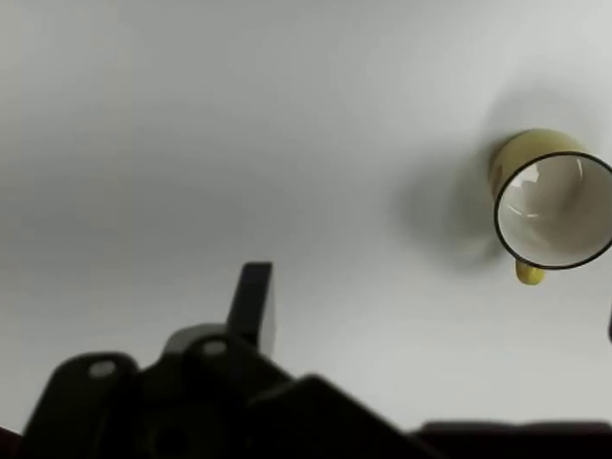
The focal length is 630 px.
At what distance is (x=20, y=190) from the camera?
0.631 meters

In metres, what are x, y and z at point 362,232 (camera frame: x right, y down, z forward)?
(0.053, 0.003, 0.592)

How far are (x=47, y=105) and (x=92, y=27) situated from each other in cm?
9.0

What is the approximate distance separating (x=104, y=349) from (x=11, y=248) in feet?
0.472

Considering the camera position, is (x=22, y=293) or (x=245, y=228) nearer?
(x=245, y=228)

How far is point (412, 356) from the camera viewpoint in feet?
2.114

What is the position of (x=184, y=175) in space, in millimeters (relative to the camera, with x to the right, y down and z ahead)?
(-113, -50, 595)

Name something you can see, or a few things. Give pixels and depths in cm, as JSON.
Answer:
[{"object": "cup", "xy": [560, 211], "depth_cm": 54.7}]

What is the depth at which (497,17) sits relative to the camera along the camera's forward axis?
0.492m

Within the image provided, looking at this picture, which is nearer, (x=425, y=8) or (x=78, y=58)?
(x=425, y=8)

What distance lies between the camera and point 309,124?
55.4 centimetres

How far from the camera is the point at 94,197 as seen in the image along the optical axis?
62.1 centimetres

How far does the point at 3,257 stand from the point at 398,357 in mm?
420

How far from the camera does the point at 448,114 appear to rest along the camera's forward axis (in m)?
0.531

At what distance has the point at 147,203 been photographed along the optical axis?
2.016ft

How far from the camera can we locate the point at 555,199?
1.788ft

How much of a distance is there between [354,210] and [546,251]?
0.566 ft

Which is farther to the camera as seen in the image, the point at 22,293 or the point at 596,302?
the point at 22,293
